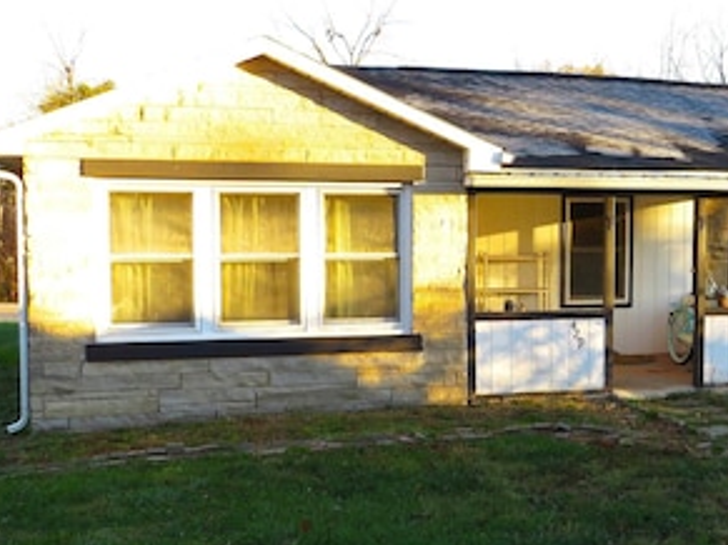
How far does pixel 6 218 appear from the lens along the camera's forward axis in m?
39.5

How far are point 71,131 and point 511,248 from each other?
6121 millimetres

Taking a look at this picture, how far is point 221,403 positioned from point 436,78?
6930 millimetres

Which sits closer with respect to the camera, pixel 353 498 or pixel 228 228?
pixel 353 498

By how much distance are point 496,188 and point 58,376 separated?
4.77 m

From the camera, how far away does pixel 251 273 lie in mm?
9997

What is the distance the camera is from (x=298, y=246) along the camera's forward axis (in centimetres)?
1001

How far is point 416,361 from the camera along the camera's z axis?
10.2m

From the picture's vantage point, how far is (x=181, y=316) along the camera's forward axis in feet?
32.5

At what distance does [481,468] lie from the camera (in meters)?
7.29

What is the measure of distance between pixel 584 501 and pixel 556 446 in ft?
5.71

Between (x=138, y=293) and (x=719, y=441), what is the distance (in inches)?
226

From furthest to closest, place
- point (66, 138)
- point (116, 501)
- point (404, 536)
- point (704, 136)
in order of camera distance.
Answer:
point (704, 136) → point (66, 138) → point (116, 501) → point (404, 536)

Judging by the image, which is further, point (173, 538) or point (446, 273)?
point (446, 273)

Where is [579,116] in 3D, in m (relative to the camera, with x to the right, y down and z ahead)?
(2.93, -2.14, 12.78)

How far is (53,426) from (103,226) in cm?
194

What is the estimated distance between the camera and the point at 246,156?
9700mm

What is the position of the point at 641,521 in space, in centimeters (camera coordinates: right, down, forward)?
(174, 158, 579)

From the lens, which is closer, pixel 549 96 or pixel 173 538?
pixel 173 538

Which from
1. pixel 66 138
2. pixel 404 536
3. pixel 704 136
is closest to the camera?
pixel 404 536

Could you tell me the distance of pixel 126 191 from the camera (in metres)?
9.65

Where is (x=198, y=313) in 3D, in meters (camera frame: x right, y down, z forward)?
(-1.59, 0.41, 9.84)

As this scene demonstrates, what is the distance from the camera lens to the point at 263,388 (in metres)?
9.91
